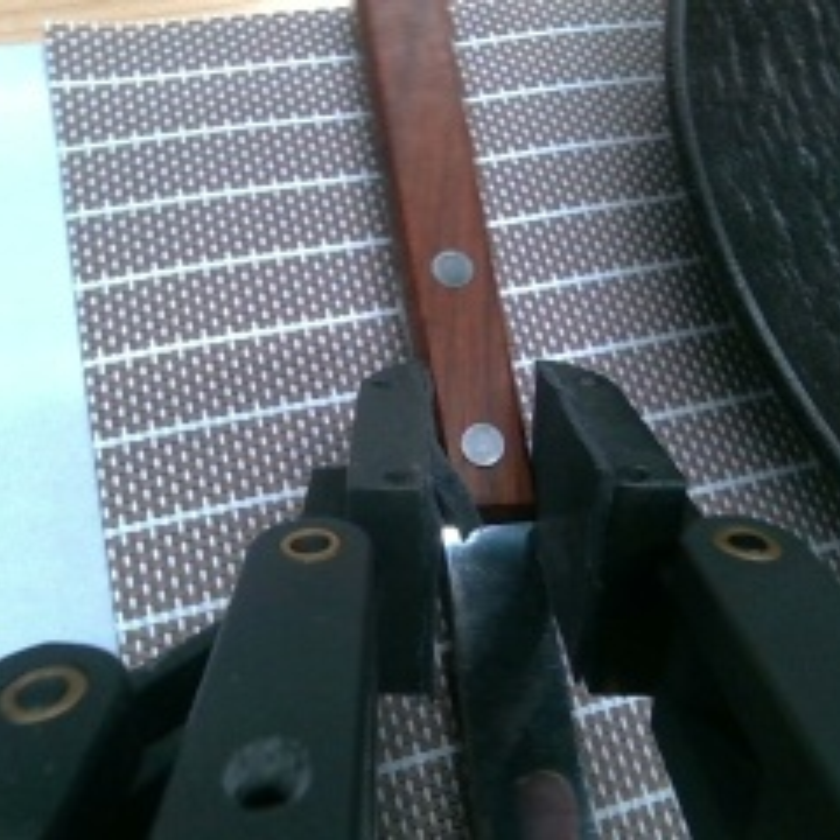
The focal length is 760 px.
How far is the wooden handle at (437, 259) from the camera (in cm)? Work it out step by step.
Actual size ~ 1.2 cm
Opposite edges: (402, 266), (488, 251)
Apparent size = sqrt((488 - 402)**2 + (266 - 251)**2) = 87 px
Distance from the camera = focal length * actual size / apparent size = 760 * 1.2 / 87 = 10.5 cm
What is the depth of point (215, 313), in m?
0.116
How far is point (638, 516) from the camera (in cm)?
7.4
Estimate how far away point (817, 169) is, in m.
0.121
